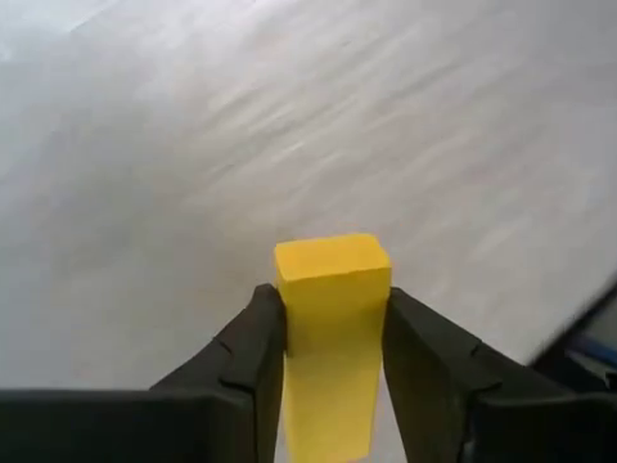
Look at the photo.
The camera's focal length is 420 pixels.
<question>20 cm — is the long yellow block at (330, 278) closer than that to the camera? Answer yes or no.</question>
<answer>yes</answer>
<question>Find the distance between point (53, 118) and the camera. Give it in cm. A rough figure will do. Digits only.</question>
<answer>10</answer>
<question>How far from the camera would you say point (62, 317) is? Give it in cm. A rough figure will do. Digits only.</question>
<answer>12</answer>
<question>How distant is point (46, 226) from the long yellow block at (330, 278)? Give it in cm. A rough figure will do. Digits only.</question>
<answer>8</answer>
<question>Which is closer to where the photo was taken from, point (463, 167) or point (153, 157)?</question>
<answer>point (153, 157)</answer>
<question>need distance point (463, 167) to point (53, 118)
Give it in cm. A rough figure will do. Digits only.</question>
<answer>15</answer>
